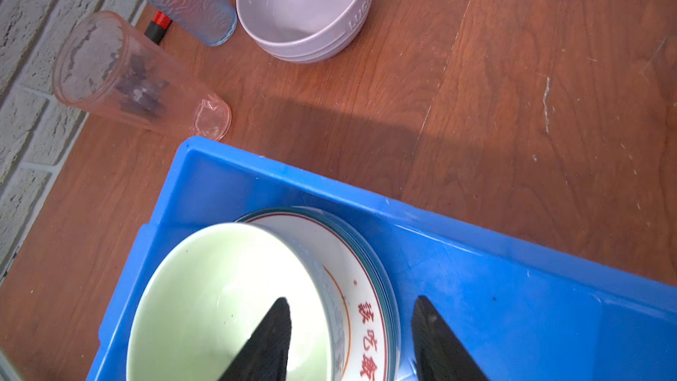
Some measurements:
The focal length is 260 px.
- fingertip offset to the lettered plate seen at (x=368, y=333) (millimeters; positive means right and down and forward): [15, 113, 62]
